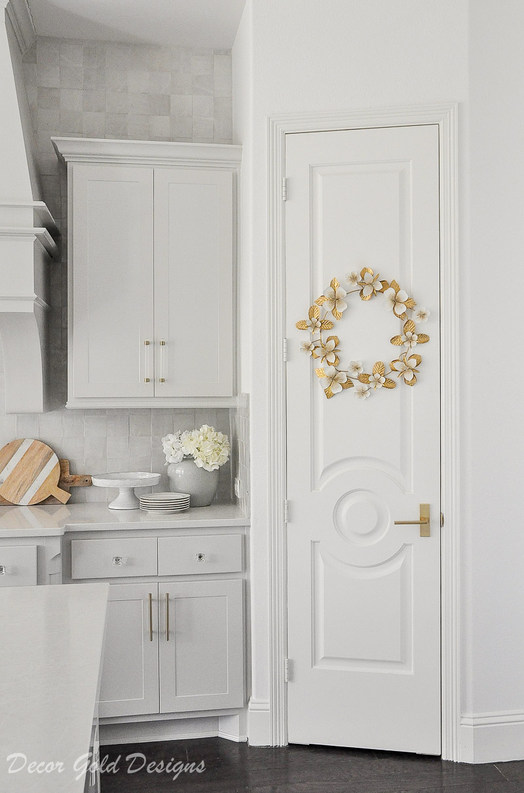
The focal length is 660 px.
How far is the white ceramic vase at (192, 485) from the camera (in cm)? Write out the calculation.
Edges: (167, 474), (219, 474)
True size ≈ 23.8 cm
Size in pixels = 219 − 167 = 52 px
Depth = focal length × true size / size in pixels = 660 × 23.8 / 52 = 302.1 cm
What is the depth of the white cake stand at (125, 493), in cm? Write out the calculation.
Edges: (91, 478), (160, 478)
True size ≈ 31.4 cm
Size in pixels = 160 − 91 = 69 px
Depth = focal length × true size / size in pixels = 660 × 31.4 / 69 = 300.3 cm
